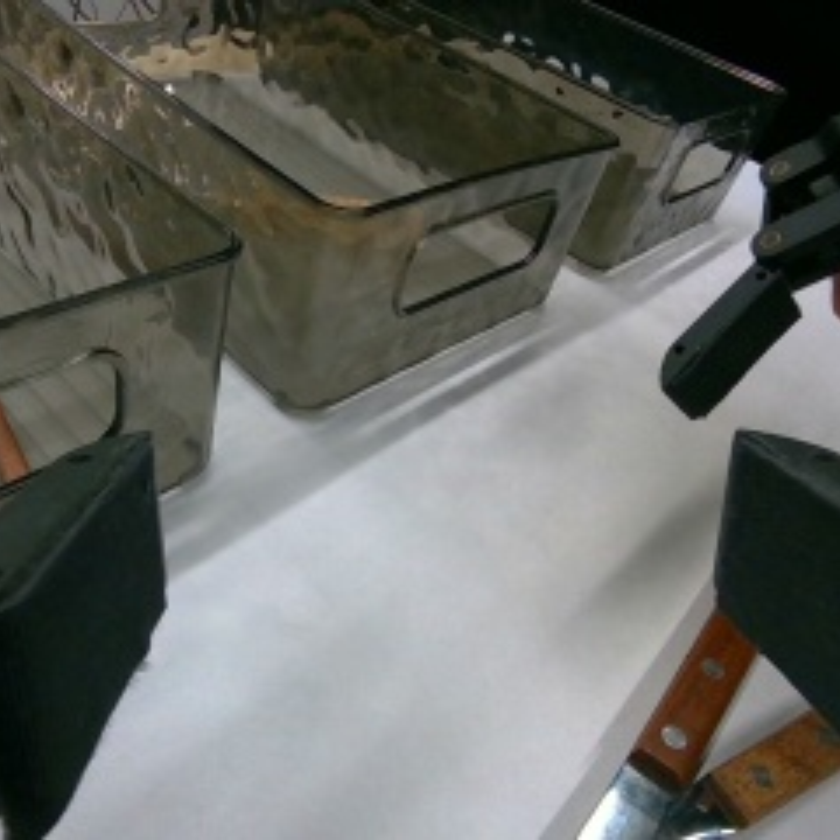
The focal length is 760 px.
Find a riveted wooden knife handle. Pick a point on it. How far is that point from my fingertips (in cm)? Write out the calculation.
Where the fingertips would meet: at (445, 471), depth ≈ 11.4 cm
Riveted wooden knife handle: at (673, 743), depth ≈ 17.8 cm
Forward = object depth - fingertip depth = 17.8 - 11.4 = 6.4 cm
Right of the fingertips ≈ 5.9 cm
Down from the fingertips ≈ 6.8 cm
Distance = sqrt(forward^2 + right^2 + down^2) = sqrt(6.4^2 + 5.9^2 + 6.8^2) = 11.0 cm
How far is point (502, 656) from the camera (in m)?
0.201
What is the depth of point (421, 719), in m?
0.183
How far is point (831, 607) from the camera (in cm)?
7.5
